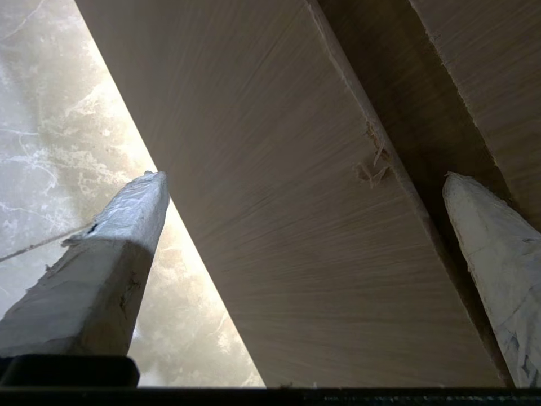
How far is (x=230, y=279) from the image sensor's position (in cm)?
30.3

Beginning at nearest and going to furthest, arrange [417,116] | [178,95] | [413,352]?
[417,116] < [413,352] < [178,95]

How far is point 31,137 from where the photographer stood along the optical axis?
0.491 metres

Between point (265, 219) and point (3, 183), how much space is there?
1.368 feet

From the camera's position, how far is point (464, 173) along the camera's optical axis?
4.94 inches

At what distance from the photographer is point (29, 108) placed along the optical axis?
0.499 m

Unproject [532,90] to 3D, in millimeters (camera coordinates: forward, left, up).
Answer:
(90, -67, 29)

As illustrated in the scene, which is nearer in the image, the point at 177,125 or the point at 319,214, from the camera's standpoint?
the point at 319,214

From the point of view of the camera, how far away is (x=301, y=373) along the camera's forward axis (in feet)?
0.886

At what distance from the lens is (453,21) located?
0.096 m

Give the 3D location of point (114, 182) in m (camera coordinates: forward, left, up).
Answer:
(0.522, 0.224, 0.029)

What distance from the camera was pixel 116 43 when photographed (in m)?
0.310

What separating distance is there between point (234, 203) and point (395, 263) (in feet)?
0.386

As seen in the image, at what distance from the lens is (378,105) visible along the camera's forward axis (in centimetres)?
14.2

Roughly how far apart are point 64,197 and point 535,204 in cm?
52.4

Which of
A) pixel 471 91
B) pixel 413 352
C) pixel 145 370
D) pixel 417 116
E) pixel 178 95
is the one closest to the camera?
pixel 471 91

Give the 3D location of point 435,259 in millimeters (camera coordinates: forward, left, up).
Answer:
(140, -65, -22)

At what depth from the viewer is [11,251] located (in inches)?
17.61

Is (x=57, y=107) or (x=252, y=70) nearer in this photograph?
(x=252, y=70)

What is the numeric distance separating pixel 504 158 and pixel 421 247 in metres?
0.052

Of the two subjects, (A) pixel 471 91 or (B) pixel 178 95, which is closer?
(A) pixel 471 91

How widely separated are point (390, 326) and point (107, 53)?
0.333 metres

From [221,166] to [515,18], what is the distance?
0.172m
